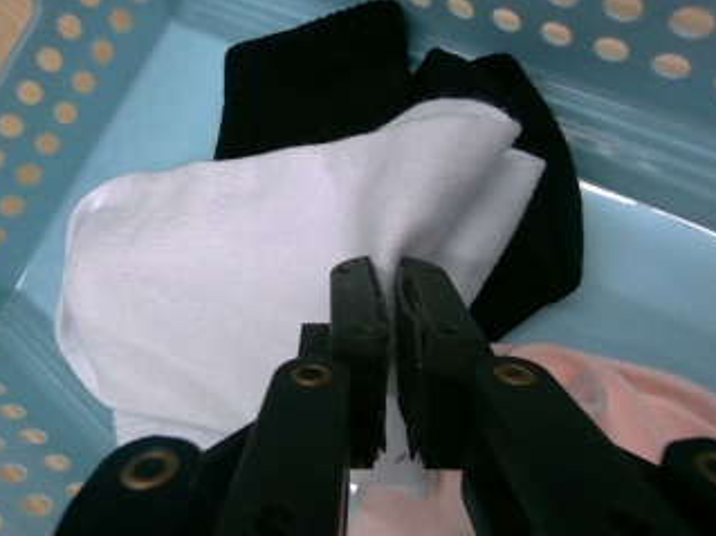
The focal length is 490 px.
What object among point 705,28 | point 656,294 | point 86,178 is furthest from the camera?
point 86,178

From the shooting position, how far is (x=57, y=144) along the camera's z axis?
200 mm

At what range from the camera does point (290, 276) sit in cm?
11.6

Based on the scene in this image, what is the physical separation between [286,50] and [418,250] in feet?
0.33

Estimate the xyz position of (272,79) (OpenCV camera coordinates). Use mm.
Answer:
(-30, -65, 167)

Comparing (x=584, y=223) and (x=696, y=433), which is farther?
(x=584, y=223)

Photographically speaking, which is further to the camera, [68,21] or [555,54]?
[68,21]

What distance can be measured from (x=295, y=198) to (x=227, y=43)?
119 millimetres

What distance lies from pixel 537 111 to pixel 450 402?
0.295 ft

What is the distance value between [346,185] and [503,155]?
3.5 cm

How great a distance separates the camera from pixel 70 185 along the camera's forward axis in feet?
0.69

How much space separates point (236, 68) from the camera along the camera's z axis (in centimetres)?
17.7

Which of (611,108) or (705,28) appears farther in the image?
(611,108)

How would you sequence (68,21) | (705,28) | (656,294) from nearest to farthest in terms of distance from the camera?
(705,28) → (656,294) → (68,21)

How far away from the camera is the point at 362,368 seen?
0.08 metres

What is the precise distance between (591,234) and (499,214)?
0.05m

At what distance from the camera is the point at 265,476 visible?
0.05 meters

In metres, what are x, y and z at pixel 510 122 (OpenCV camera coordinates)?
(0.030, -0.028, 0.096)

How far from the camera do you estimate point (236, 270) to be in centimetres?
12.3

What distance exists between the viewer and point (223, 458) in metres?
0.06

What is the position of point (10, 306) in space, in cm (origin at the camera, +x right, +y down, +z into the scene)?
(-15.5, 1.7, 21.1)

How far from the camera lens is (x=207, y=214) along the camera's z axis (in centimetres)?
13.3

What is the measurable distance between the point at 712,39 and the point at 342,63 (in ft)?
0.32
